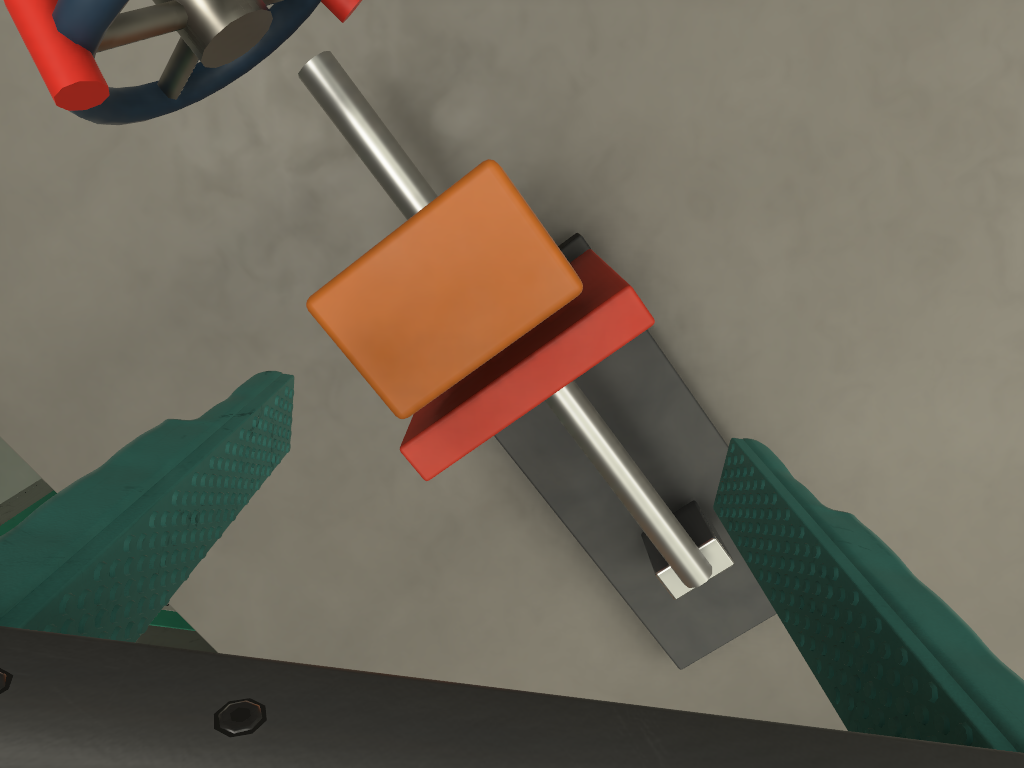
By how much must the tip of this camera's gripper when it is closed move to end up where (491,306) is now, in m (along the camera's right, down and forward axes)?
(-0.007, -0.047, 0.052)

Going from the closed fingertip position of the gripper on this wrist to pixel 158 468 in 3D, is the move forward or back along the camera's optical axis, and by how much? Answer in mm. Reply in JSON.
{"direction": "back", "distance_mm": 75}

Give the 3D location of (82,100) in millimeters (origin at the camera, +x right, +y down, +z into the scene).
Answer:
(-116, -77, 188)

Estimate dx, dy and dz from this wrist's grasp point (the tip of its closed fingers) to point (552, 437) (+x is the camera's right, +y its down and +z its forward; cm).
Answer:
(2.7, 1.7, 24.7)

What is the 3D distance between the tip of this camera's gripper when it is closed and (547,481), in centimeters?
26.1

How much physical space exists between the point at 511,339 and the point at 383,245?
59mm

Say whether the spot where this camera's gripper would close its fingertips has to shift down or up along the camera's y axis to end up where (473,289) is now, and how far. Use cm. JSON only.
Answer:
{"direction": "up", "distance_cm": 5.3}

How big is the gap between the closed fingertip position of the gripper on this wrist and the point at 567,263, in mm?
83

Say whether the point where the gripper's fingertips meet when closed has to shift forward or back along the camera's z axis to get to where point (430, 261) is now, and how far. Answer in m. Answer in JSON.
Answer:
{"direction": "forward", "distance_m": 0.048}

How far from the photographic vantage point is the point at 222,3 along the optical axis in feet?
0.69

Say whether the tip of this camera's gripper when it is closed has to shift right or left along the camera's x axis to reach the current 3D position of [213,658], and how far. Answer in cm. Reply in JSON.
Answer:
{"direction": "left", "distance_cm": 3.1}

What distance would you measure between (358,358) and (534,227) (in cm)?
8.3

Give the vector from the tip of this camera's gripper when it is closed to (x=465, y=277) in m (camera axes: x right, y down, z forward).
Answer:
(-0.017, -0.057, 0.049)

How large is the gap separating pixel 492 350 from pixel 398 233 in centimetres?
5.5

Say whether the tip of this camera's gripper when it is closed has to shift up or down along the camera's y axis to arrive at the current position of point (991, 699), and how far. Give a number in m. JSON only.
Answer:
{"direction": "down", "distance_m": 0.029}

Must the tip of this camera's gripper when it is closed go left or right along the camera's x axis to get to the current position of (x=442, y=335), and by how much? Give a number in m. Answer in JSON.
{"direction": "left", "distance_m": 0.026}

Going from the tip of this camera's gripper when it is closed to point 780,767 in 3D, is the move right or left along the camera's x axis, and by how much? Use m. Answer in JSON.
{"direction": "right", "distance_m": 0.028}

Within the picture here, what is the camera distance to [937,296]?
450 millimetres

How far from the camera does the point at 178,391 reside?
0.47 metres

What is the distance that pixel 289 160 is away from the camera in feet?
1.40
